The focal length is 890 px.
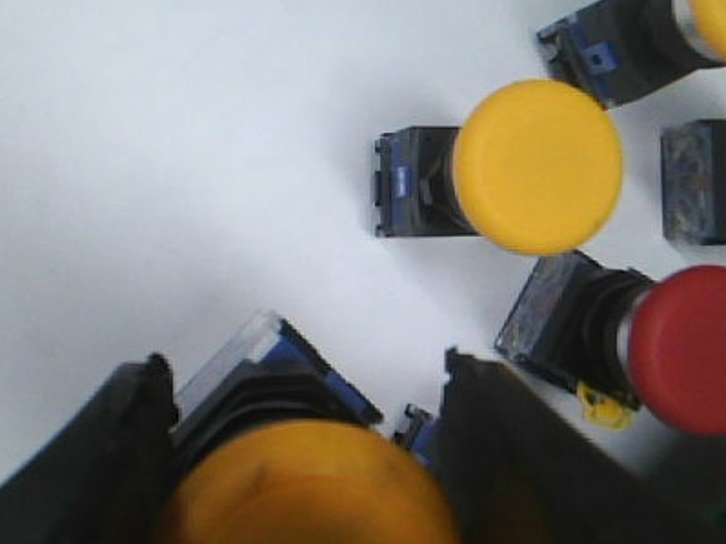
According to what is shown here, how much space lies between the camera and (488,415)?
4.28 inches

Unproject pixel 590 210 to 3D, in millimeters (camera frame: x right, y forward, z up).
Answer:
(49, 195, 13)

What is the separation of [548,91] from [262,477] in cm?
12.0

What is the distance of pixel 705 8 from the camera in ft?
0.66

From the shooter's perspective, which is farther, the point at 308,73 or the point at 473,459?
the point at 308,73

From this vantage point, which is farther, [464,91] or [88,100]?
[464,91]

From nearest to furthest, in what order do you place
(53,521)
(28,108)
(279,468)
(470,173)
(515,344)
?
(53,521)
(279,468)
(470,173)
(28,108)
(515,344)

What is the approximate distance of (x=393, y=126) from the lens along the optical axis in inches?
10.31

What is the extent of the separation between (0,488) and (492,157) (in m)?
0.13

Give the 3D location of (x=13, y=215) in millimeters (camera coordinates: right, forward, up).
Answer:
(-94, 236, 15)

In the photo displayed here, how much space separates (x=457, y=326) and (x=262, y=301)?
0.06 meters

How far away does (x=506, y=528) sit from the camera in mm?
100

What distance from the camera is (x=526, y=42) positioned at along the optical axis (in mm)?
271

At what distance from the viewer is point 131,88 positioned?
242mm

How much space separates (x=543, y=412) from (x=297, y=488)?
30mm

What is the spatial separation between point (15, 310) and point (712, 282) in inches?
6.83

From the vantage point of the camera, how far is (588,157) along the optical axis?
7.64 inches

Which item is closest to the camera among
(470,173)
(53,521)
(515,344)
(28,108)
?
(53,521)

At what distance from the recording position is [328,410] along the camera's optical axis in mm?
131

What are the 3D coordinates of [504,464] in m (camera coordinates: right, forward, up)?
(0.015, 0.101, -0.021)

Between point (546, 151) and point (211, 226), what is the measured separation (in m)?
0.10

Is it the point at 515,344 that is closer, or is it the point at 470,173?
the point at 470,173

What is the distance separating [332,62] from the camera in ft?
0.84
